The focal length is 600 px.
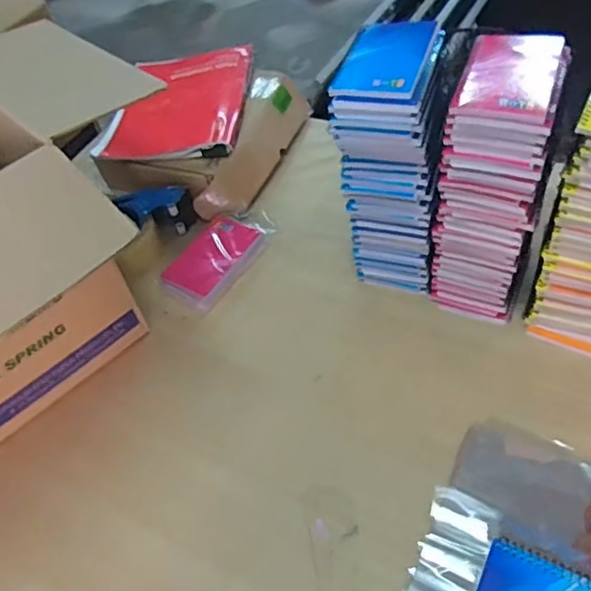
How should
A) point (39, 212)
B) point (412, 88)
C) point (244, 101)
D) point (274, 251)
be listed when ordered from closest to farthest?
point (39, 212) → point (412, 88) → point (274, 251) → point (244, 101)

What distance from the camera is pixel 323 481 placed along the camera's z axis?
613 millimetres

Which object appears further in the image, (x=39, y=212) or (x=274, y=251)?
(x=274, y=251)

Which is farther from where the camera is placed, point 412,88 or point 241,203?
point 241,203

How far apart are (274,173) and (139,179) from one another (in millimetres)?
211

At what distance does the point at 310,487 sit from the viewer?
2.009 ft

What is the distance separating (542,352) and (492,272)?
109mm

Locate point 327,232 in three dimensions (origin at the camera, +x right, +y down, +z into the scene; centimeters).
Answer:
(4.5, -8.9, 84.2)

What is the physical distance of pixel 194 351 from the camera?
75.7 centimetres

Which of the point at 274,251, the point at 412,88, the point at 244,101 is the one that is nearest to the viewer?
the point at 412,88

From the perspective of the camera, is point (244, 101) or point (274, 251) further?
point (244, 101)

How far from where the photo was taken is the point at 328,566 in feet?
1.828

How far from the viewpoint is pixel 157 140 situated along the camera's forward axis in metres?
0.919

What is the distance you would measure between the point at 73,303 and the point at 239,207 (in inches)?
12.22

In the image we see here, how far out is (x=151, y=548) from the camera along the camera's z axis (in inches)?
23.06

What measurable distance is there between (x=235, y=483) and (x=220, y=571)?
88 millimetres

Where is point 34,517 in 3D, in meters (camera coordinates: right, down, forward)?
(-0.284, 0.241, 0.647)

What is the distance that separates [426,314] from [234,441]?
0.922 ft

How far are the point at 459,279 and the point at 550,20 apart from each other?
6.417ft

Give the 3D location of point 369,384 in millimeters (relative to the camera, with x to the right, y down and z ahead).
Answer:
(85, 102, 685)

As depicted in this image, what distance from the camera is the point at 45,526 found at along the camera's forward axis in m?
0.637

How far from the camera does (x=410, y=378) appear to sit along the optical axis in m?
0.689

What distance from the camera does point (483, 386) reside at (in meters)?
0.677
